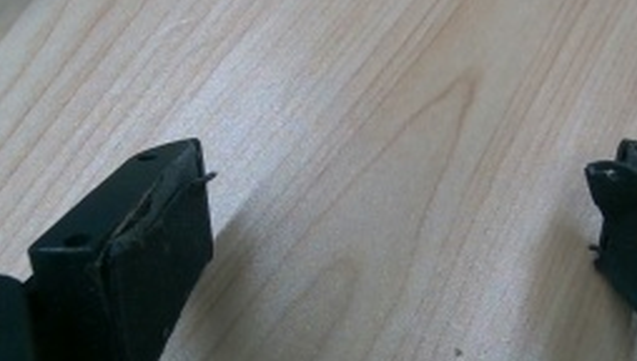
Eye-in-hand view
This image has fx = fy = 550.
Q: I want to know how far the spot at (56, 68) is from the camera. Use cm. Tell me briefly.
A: In this image, the depth of the spot at (56, 68) is roughly 12.8cm.
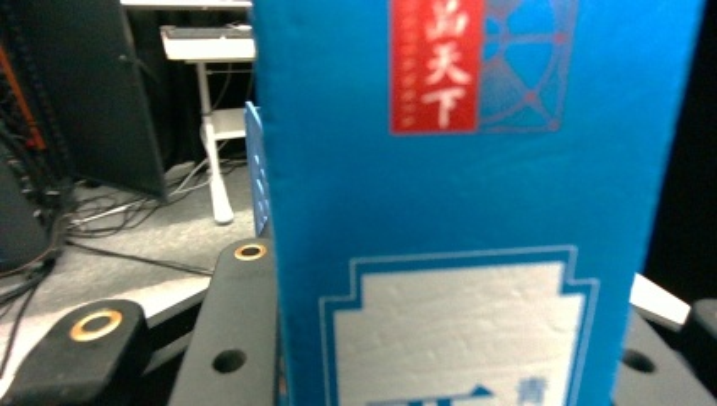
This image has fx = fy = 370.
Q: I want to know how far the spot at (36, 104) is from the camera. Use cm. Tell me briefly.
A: In this image, the depth of the spot at (36, 104) is roughly 143.7cm.
